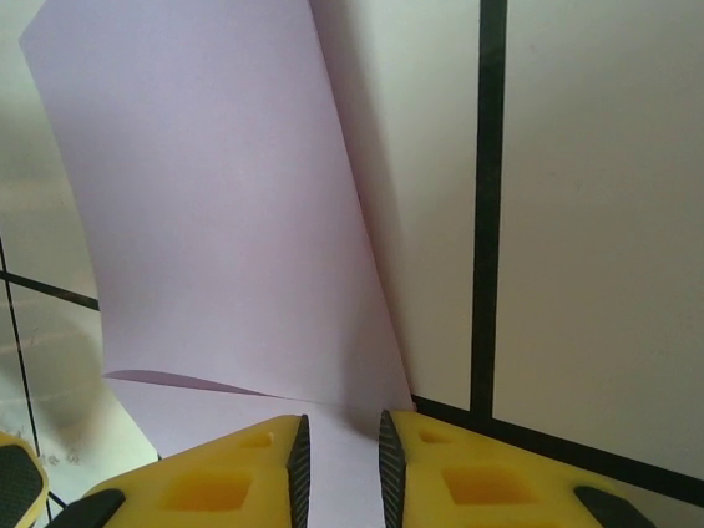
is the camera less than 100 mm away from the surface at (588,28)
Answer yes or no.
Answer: Yes.
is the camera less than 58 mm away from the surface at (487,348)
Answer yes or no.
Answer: No.
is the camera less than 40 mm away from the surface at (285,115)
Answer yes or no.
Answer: No.
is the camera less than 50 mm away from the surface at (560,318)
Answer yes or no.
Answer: No.
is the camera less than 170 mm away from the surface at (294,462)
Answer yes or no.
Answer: Yes.
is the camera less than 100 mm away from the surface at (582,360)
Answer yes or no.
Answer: Yes.
